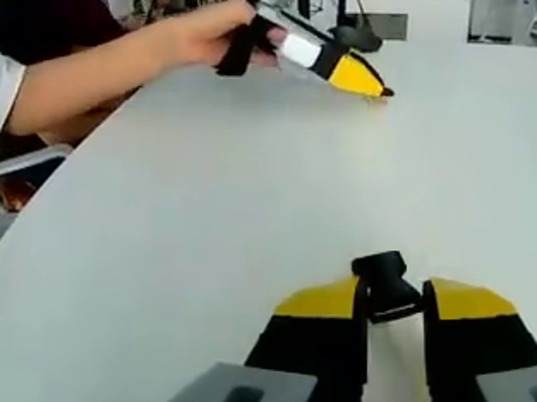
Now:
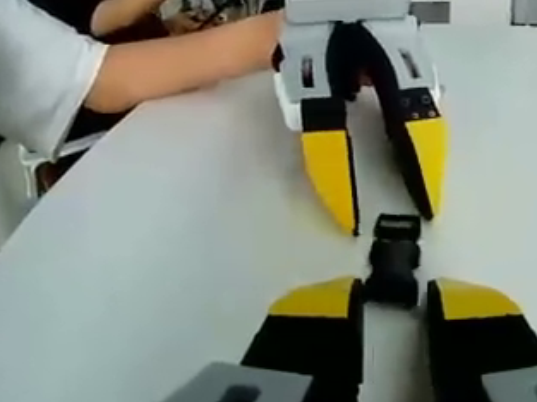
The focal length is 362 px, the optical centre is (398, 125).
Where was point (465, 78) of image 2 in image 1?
[434, 99]
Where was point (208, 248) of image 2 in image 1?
[191, 287]
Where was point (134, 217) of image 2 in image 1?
[108, 251]
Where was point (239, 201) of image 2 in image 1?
[218, 235]
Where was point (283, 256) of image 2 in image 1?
[273, 296]
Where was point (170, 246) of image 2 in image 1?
[151, 285]
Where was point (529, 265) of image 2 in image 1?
[517, 294]
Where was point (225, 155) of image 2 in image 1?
[197, 182]
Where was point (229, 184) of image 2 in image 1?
[204, 216]
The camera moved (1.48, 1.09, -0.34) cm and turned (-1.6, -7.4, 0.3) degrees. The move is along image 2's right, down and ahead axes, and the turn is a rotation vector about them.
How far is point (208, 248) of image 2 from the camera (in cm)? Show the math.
In image 1: (191, 287)
Lens distortion: too large to triangulate
Estimated depth ≈ 14.2 cm
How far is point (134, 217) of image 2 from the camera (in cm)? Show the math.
In image 1: (108, 251)
Lens distortion: too large to triangulate
Estimated depth ≈ 15.4 cm
